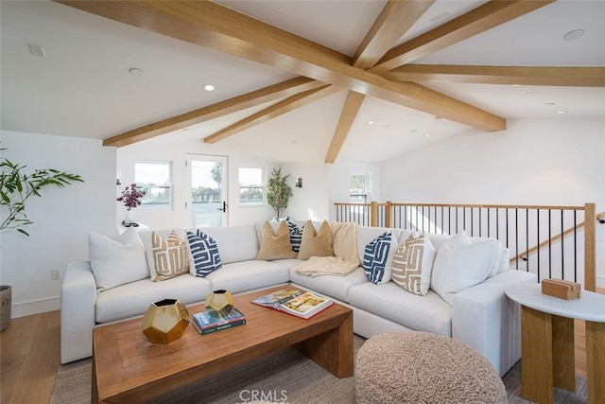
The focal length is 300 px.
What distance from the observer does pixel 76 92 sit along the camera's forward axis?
268 cm

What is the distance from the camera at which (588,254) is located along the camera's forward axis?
318 centimetres

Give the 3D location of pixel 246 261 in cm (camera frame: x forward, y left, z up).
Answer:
(351, 66, -70)

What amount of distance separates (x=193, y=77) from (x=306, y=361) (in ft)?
8.88

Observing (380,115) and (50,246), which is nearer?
(50,246)

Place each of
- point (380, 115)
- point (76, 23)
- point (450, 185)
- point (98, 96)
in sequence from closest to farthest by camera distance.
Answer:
point (76, 23) < point (98, 96) < point (380, 115) < point (450, 185)

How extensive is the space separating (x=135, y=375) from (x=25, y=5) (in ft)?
7.11

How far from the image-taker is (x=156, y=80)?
2750 mm

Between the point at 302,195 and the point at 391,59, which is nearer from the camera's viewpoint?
the point at 391,59

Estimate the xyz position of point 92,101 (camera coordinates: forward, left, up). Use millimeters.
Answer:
(2863, 2028, 966)

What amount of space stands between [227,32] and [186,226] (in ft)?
15.5

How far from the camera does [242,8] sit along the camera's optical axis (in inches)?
82.7

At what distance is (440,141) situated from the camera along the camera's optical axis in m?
6.39

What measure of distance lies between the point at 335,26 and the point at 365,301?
2253mm

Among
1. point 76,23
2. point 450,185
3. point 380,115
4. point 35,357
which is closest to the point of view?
point 76,23

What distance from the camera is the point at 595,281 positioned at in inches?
124

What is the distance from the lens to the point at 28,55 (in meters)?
2.14

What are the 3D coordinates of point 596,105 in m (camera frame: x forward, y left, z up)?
(3.85, -3.80, 1.25)

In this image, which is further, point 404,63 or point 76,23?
point 404,63

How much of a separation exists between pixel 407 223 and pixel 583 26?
498cm

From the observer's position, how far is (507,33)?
232cm

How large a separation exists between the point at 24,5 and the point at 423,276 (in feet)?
10.6

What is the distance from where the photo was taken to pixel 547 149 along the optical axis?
4.93 meters
